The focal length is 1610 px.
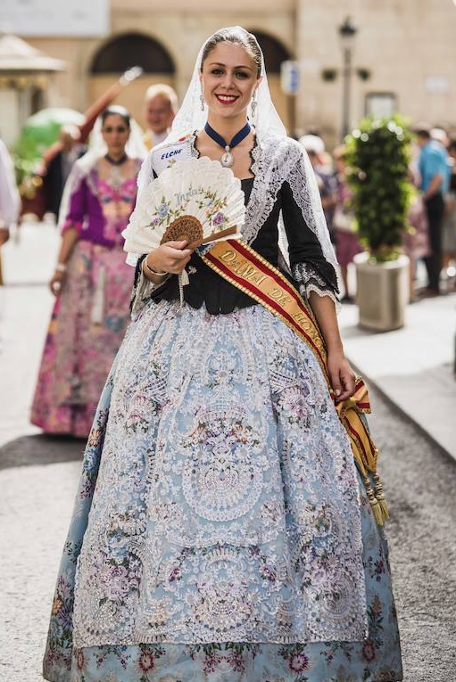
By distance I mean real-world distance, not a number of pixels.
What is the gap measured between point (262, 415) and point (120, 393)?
0.41 metres

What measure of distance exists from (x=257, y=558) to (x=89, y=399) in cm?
484

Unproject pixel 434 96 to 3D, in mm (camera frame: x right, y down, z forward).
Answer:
(5664, -6719, 44309)

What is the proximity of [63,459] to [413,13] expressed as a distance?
37.5 metres

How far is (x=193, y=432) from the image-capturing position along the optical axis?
428 centimetres

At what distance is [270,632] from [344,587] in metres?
0.25

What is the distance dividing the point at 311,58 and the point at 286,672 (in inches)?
1584

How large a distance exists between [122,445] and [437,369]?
7250mm

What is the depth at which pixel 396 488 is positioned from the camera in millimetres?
7498

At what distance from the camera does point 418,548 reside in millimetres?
6275

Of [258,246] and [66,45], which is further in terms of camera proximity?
[66,45]

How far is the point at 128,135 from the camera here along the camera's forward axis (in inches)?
342

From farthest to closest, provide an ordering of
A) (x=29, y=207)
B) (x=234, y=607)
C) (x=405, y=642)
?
(x=29, y=207) → (x=405, y=642) → (x=234, y=607)

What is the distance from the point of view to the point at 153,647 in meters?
4.13

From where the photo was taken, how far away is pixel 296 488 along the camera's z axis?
428cm

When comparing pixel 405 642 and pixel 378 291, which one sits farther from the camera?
pixel 378 291

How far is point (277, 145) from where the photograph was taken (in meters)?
4.65

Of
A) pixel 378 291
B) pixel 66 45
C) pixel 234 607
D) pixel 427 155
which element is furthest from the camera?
pixel 66 45

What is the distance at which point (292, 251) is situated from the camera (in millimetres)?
4672

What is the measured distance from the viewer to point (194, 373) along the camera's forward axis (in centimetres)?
435

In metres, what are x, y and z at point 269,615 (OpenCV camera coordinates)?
(0.11, 0.70, 4.13)

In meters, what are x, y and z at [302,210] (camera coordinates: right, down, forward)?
(0.22, -0.38, 4.65)

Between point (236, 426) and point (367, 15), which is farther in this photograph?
point (367, 15)
